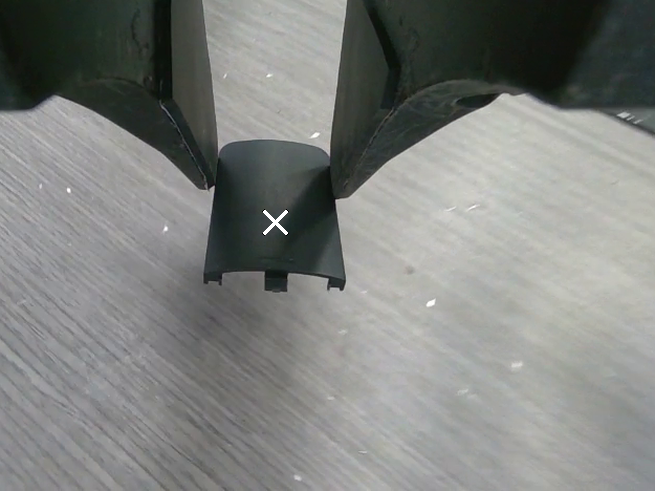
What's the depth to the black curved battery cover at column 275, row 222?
129 mm

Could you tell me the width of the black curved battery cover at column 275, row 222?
38 mm

